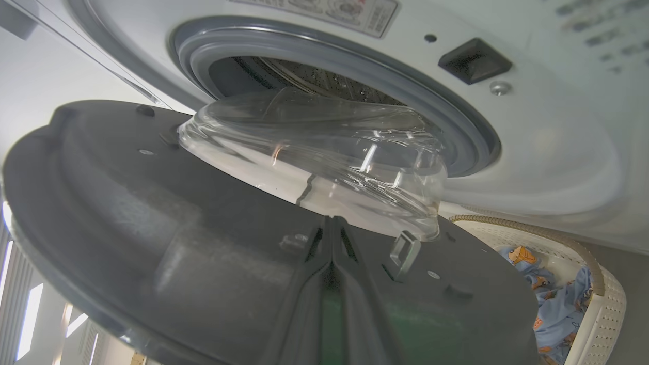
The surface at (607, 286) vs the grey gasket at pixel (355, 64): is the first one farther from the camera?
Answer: yes
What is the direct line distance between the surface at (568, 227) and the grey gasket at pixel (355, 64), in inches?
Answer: 14.6 inches
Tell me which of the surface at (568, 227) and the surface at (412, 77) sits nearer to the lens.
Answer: the surface at (412, 77)
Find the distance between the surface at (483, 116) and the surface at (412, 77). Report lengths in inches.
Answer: 1.9 inches
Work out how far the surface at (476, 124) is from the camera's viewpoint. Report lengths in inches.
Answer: 6.0 inches
